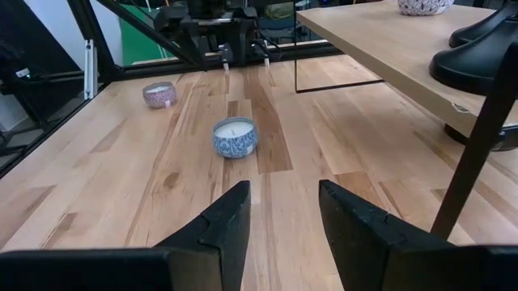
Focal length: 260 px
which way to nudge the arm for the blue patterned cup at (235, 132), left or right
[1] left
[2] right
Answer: [1] left
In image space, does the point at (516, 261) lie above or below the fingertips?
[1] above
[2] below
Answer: [2] below
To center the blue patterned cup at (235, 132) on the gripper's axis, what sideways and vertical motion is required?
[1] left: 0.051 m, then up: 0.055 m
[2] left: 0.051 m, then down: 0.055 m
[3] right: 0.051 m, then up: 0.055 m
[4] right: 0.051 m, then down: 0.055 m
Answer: [2] left: 0.051 m, then down: 0.055 m
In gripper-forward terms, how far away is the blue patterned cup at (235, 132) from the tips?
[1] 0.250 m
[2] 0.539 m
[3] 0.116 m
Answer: [1] 0.250 m
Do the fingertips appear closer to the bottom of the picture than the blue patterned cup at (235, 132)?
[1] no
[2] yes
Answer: [2] yes
